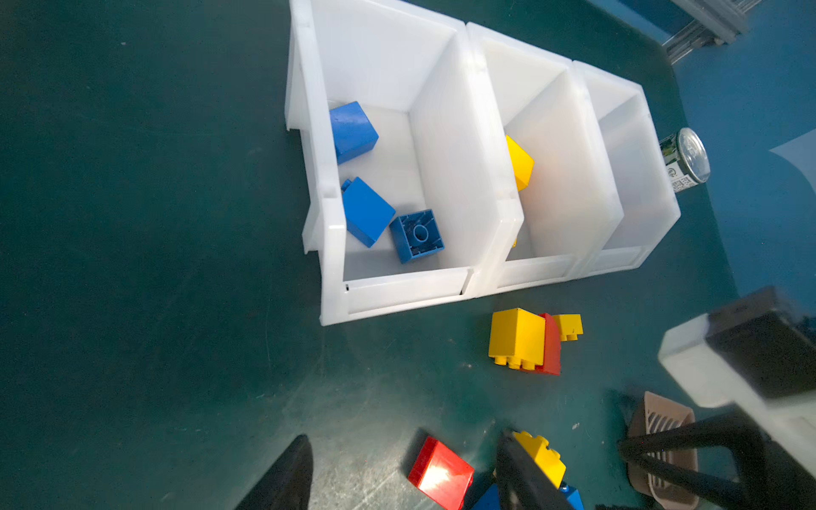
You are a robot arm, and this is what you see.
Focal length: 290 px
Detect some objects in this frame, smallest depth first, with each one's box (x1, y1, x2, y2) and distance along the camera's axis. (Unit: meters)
- red toy block: [408, 437, 474, 510]; 0.199 m
- blue toy block: [341, 177, 395, 247]; 0.209 m
- blue toy block: [390, 210, 444, 264]; 0.217 m
- blue toy block: [329, 102, 379, 164]; 0.217 m
- yellow toy block: [514, 431, 566, 488]; 0.219 m
- white plastic bin: [286, 0, 523, 325]; 0.227 m
- yellow toy block: [489, 308, 546, 371]; 0.231 m
- red toy block: [521, 313, 561, 375]; 0.240 m
- white plastic bin: [467, 23, 623, 292]; 0.259 m
- yellow toy block: [506, 136, 534, 191]; 0.269 m
- yellow toy block: [554, 314, 584, 342]; 0.281 m
- white plastic bin: [575, 62, 680, 275]; 0.306 m
- brown plastic basket: [628, 391, 699, 510]; 0.316 m
- tin can: [660, 128, 710, 193]; 0.369 m

